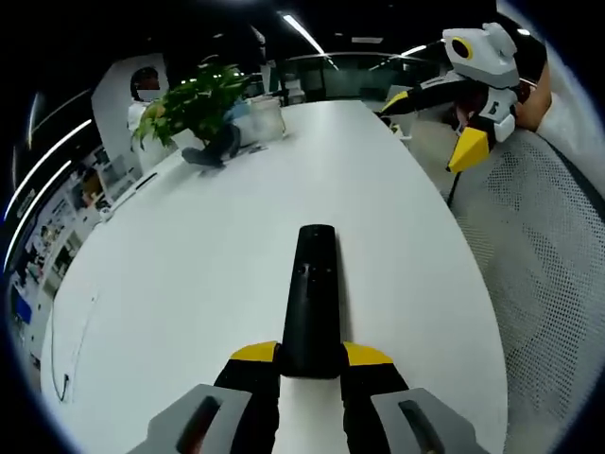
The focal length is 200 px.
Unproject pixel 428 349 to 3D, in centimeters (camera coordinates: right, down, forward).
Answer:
(8.9, 8.2, 11.9)

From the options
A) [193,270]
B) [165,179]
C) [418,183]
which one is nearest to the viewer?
[193,270]

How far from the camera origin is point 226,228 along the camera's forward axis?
25.7 centimetres

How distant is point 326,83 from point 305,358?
5.829 metres

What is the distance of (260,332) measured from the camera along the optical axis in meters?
0.152

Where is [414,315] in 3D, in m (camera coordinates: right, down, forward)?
(0.084, 0.060, 0.142)

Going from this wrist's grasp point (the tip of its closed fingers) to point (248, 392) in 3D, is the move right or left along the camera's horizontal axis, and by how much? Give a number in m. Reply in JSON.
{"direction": "left", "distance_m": 0.022}

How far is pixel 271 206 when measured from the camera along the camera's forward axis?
27.5 cm

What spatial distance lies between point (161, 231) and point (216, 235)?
151mm

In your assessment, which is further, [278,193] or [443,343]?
[278,193]

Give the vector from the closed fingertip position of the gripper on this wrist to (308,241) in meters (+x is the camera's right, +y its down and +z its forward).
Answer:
(-0.001, -0.051, 0.044)

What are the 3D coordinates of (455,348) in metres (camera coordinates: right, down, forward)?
(0.113, 0.084, 0.112)

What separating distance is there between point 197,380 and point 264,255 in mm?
147

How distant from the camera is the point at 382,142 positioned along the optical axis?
0.410 metres

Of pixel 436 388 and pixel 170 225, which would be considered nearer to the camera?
pixel 436 388

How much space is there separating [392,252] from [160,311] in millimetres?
269

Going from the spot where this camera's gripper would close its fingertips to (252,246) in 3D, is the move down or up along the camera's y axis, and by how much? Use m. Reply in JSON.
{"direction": "up", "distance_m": 0.046}

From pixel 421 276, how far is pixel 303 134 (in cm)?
50.6

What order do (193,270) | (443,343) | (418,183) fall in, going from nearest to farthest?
1. (443,343)
2. (193,270)
3. (418,183)

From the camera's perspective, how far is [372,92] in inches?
160.10

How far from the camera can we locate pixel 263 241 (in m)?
0.228

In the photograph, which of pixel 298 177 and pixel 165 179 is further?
pixel 165 179

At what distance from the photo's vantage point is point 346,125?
54.7cm

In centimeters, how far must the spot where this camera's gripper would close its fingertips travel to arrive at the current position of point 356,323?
4.6

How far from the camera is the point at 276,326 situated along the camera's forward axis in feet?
0.507

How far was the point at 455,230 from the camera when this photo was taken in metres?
0.196

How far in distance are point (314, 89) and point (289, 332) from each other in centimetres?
562.6
